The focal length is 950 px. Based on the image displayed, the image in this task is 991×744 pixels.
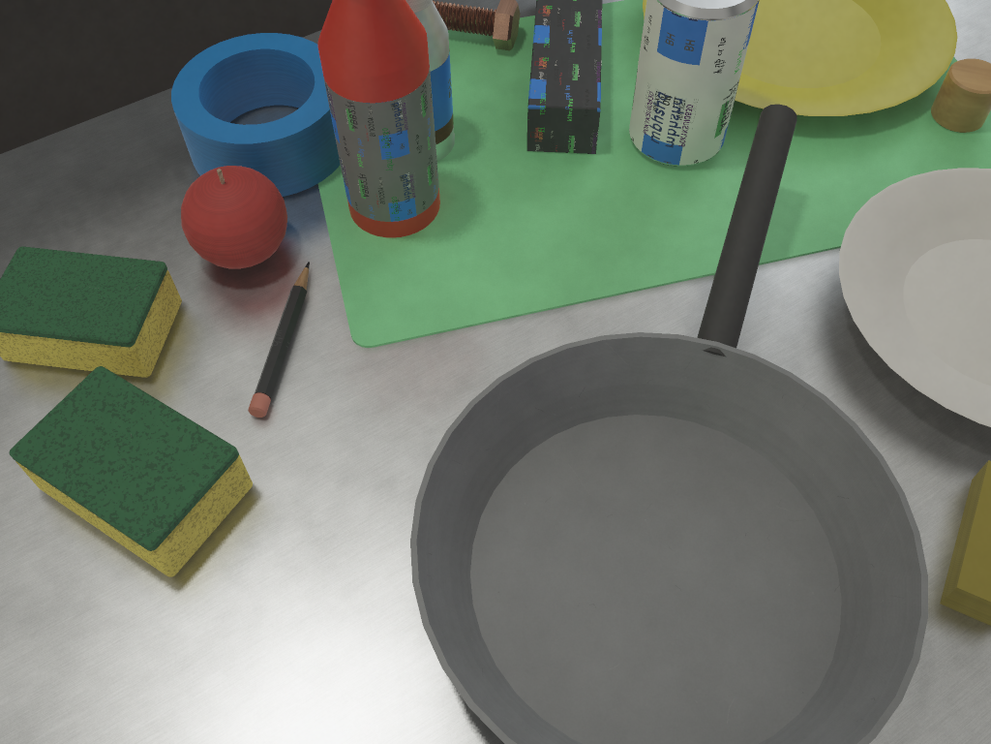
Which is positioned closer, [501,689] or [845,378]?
[501,689]

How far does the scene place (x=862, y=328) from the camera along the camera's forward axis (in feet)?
1.770

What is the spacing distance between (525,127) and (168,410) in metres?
0.323

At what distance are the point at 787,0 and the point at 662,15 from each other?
0.785 ft

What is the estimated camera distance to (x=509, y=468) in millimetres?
514

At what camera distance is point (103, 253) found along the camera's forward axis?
0.610 metres

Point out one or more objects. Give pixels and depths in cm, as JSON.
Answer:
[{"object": "cylinder", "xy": [964, 96], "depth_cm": 64.1}]

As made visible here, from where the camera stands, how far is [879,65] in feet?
2.287

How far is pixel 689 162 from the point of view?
64.0cm

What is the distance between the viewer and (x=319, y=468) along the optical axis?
52.1 cm

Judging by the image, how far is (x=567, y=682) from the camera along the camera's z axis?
0.450 meters

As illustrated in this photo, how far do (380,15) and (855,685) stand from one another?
1.315 ft

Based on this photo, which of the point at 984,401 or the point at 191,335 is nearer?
the point at 984,401

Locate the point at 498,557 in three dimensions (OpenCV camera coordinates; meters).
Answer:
(0.002, 0.095, 0.486)

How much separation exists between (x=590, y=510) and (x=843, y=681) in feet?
0.475

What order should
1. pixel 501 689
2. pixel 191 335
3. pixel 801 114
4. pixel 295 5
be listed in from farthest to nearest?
pixel 295 5 → pixel 801 114 → pixel 191 335 → pixel 501 689

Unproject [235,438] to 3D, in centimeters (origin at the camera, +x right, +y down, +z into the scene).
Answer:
(-14.5, 3.7, 53.2)

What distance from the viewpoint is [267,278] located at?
597mm
